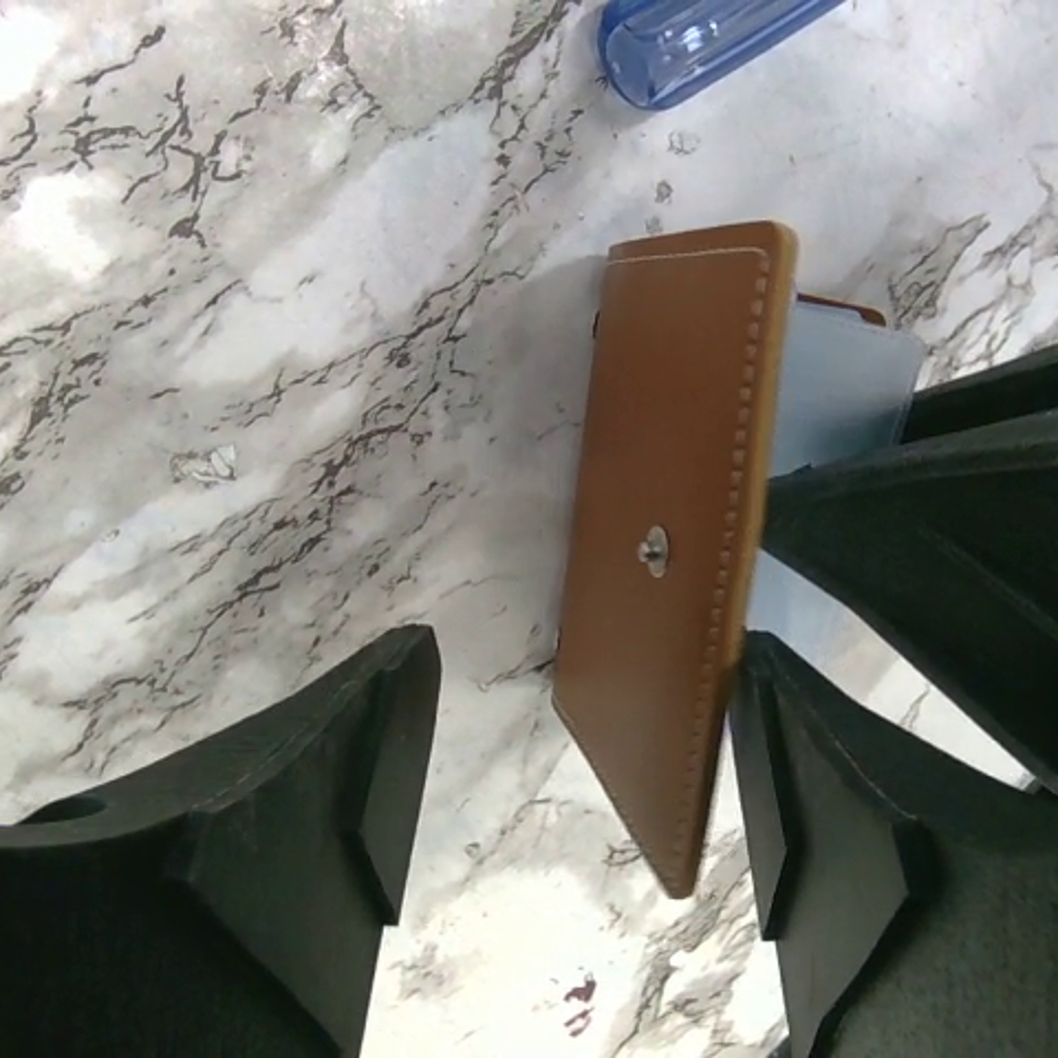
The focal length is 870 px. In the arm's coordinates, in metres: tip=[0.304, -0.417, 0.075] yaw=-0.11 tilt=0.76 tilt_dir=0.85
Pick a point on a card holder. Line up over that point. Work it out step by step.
Card holder: pixel (668, 505)
Going straight down, the gripper lands at: (472, 564)
Gap right in the picture: about 0.019 m
Gap up in the picture: about 0.022 m
Picture right, in the arm's axes = (cos(yaw), sin(yaw)) = (cos(-0.11), sin(-0.11)) = (0.994, -0.110)
Picture up, in the arm's axes = (-sin(yaw), cos(yaw)) = (0.110, 0.994)
Move = gap right * picture right + gap up * picture up = 0.019 * (0.994, -0.110) + 0.022 * (0.110, 0.994) = (0.021, 0.020) m
Target = tip + move = (0.304, -0.417) + (0.021, 0.020) = (0.325, -0.397) m
Length of the move = sqrt(0.021^2 + 0.020^2) = 0.029 m
Already lined up (within 0.02 m)? 0.029 >= 0.02, so no
